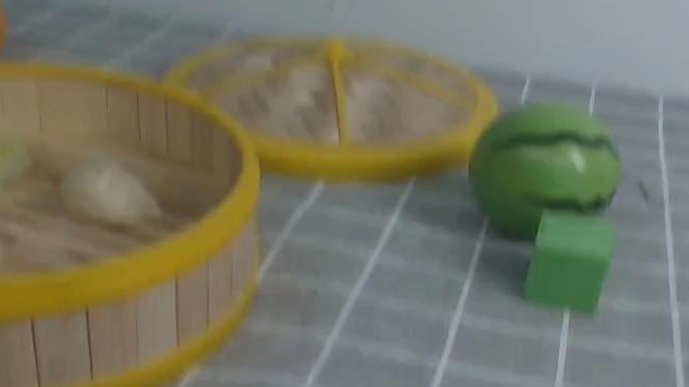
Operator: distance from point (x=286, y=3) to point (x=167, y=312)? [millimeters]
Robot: They're about 454 millimeters apart.
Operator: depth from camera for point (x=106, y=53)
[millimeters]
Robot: Close to 717 millimeters.
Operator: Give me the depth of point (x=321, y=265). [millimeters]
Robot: Looks like 468 millimeters.
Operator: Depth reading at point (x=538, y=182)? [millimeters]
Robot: Roughly 467 millimeters.
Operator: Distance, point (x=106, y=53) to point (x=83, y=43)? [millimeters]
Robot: About 34 millimeters apart.
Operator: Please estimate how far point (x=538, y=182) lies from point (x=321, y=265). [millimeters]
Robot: Around 114 millimeters.
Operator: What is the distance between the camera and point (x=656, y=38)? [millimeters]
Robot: The depth is 702 millimeters.
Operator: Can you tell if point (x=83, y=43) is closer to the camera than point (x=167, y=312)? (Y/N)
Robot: N.
